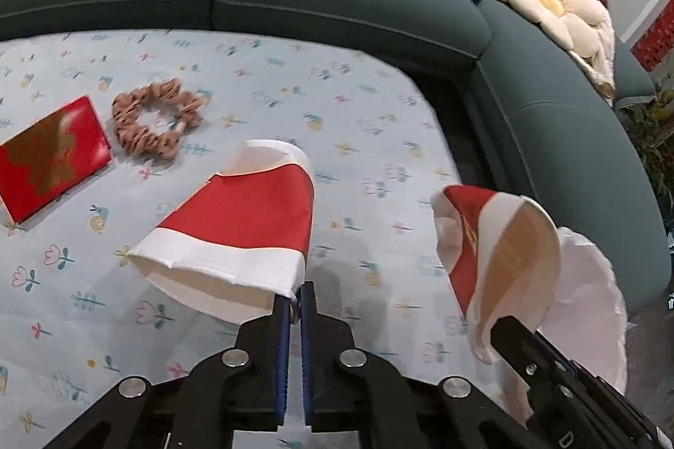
Euclidean the red packet at (65,147)–the red-and-white paper cup at (231,248) (inches) = 6.2
the red-and-white paper cup at (231,248) width, estimated (inches) = 3.3
